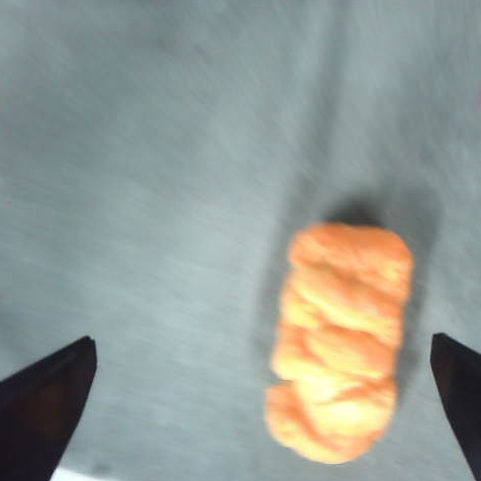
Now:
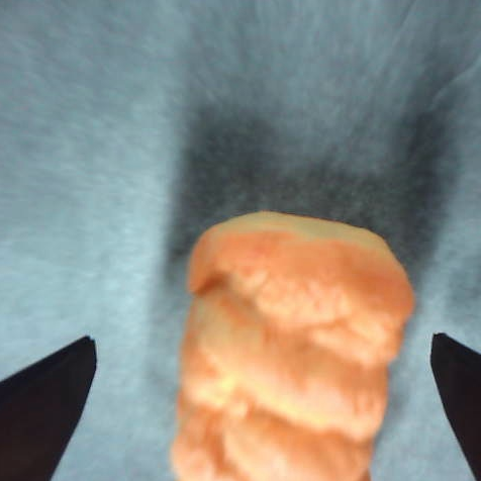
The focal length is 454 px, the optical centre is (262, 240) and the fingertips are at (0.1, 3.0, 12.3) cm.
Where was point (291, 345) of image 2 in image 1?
[346, 281]
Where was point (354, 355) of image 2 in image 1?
[380, 287]
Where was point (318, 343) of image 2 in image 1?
[361, 280]
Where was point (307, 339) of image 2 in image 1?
[355, 278]
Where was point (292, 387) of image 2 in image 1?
[348, 301]
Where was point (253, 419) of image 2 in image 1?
[324, 326]
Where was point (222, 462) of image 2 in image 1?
[305, 351]
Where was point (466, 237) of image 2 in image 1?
[450, 247]
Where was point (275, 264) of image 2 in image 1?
[338, 239]
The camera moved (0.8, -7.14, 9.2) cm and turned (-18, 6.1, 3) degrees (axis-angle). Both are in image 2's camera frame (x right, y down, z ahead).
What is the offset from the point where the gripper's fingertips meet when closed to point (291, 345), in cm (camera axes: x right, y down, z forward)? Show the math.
Same point in image 1: (346, 281)
Lens distortion: small
Corrected for the turn = (346, 281) rotated by (18, -6.1, -3) degrees = (296, 134)
Shift in y = 134 - 345 = -211 px
Pixels from centre = 134 - 240 = -106 px
Depth = (focal length * move down - pixels from centre * move ahead) / shift = (454 * (-7.14) - (-106) * 9.2) / (-211) = (-3241.56 - (-975.2)) / (-211) = -2266.36 / (-211) = 10.7 cm
Right of the camera = (x - centre x) * depth / focal length = (291 - 262) * 10.7 / 454 = 0.7 cm
Down from the camera = (y - centre y) * depth / focal length = (345 - 240) * 10.7 / 454 = 2.5 cm
From the fingertips = (right, down, depth) - fingertips = (0.7, 2.5, 10.7) - (0.1, 3.0, 12.3) = (0.6, -0.5, -1.6) cm
Would closing now pinch that exact spot? maybe
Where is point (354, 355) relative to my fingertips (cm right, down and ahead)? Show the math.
Same point in image 1: (380, 287)
Lens distortion: small
Corrected for the turn = (380, 287) rotated by (18, -6.1, -3) degrees = (329, 138)
Shift in y = 138 - 355 = -217 px
Pixels from centre = 138 - 240 = -102 px
Depth = (focal length * move down - pixels from centre * move ahead) / shift = (454 * (-7.14) - (-102) * 9.2) / (-217) = (-3241.56 - (-938.4)) / (-217) = -2303.16 / (-217) = 10.6 cm
Right of the camera = (x - centre x) * depth / focal length = (354 - 262) * 10.6 / 454 = 2.1 cm
Down from the camera = (y - centre y) * depth / focal length = (355 - 240) * 10.6 / 454 = 2.7 cm
From the fingertips = (right, down, depth) - fingertips = (2.1, 2.7, 10.6) - (0.1, 3.0, 12.3) = (2.0, -0.3, -1.7) cm
Would closing now pinch that exact spot? maybe
